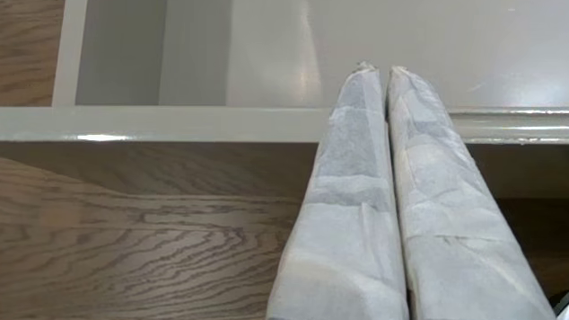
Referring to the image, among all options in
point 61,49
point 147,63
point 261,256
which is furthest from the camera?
point 261,256

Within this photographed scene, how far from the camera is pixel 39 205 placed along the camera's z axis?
0.94m

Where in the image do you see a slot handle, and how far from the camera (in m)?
(532, 125), 0.280 m

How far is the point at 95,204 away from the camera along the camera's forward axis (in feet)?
3.05

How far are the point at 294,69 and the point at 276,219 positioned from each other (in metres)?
0.41

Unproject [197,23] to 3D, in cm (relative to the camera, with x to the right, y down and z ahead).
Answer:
(-7.8, -12.5, 53.7)

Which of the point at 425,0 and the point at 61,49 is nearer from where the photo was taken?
the point at 61,49

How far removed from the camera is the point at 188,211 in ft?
2.98

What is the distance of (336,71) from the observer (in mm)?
513

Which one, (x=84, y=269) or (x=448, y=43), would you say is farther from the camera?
(x=84, y=269)

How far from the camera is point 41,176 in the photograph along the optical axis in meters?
0.94

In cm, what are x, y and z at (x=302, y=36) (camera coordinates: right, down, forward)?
(1.8, -11.2, 52.3)

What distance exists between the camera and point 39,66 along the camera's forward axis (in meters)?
0.99

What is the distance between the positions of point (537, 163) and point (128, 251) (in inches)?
27.84

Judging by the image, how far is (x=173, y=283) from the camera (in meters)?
0.89

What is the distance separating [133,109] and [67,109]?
0.118ft

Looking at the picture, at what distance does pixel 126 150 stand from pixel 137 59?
0.16m

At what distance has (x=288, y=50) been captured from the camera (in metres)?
0.52
